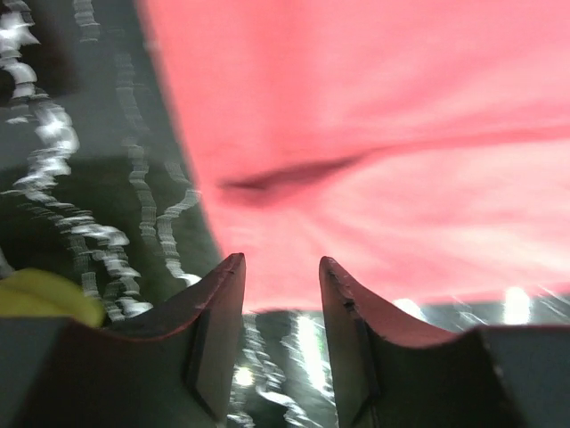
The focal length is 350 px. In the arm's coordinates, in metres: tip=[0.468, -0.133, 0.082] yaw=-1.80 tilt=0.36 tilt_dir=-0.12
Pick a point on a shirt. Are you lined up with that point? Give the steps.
Shirt: pixel (374, 134)
Where the gripper would land: (287, 195)
Error right in the image ≈ 0.045 m
Error up in the image ≈ 0.039 m
Image right, in the arm's axes = (cos(yaw), sin(yaw)) = (cos(-1.80), sin(-1.80)) = (-0.227, -0.974)
Image up, in the arm's axes = (-sin(yaw), cos(yaw)) = (0.974, -0.227)
Move = error right * image right + error up * image up = 0.045 * (-0.227, -0.974) + 0.039 * (0.974, -0.227) = (0.028, -0.053) m
Goal = tip + move = (0.468, -0.133) + (0.028, -0.053) = (0.496, -0.186) m
Distance to move = sqrt(0.028^2 + (-0.053)^2) = 0.060 m
Lined up (within 0.02 m)? 0.060 >= 0.02, so no
